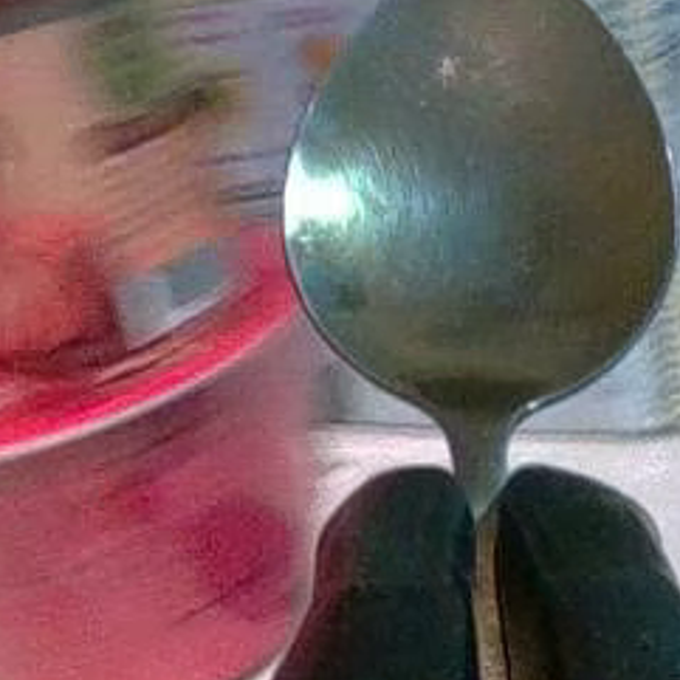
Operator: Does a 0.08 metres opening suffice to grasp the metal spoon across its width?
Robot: Yes
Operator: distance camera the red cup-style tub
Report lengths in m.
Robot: 0.232 metres
